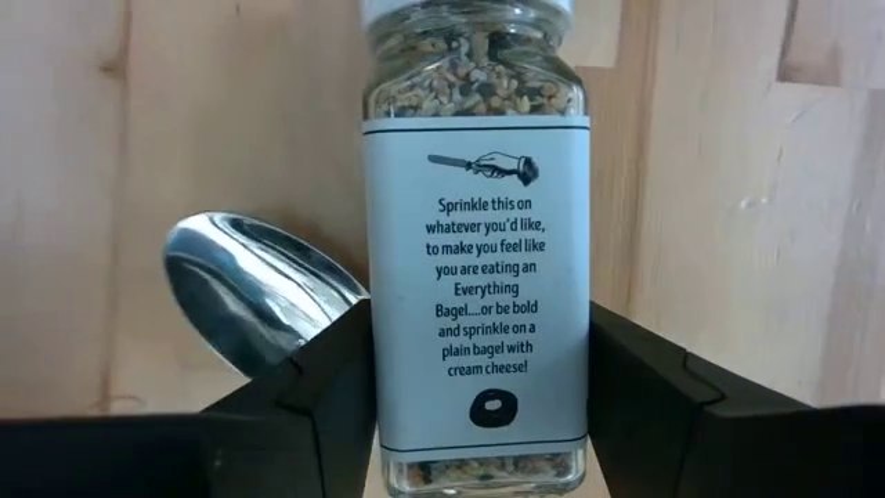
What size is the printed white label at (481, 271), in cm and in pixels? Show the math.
Real span ≈ 6.4 cm
Opposite edges: (476, 118), (487, 455)
Apparent span = √((487 − 476)² + (455 − 118)²) = 337 px
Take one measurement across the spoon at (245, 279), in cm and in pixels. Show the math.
Real span ≈ 3.5 cm
Opposite edges: (190, 322), (299, 239)
Apparent span = √((299 − 190)² + (322 − 239)²) = 137 px
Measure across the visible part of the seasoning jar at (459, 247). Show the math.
Real span ≈ 4.2 cm
Opposite edges: (369, 248), (589, 246)
Apparent span = √((589 − 369)² + (248 − 246)²) = 220 px
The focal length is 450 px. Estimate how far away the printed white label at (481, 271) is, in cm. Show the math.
Depth = focal length × real span ÷ apparent span = 450 × 6.4 ÷ 337 = 8.5 cm
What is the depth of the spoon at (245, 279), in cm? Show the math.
Depth = focal length × real span ÷ apparent span = 450 × 3.5 ÷ 137 = 11.5 cm
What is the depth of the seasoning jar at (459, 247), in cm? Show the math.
Depth = focal length × real span ÷ apparent span = 450 × 4.2 ÷ 220 = 8.6 cm
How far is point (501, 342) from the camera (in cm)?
8.5
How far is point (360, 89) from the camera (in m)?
0.124
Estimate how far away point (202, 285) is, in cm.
11.0
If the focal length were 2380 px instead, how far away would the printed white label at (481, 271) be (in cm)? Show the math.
Depth = focal length × real span ÷ apparent span = 2380 × 6.4 ÷ 337 = 45.2 cm
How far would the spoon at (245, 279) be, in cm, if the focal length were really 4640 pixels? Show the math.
Depth = focal length × real span ÷ apparent span = 4640 × 3.5 ÷ 137 = 118.5 cm
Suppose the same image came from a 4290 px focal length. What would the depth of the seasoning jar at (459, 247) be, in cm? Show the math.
Depth = focal length × real span ÷ apparent span = 4290 × 4.2 ÷ 220 = 81.9 cm
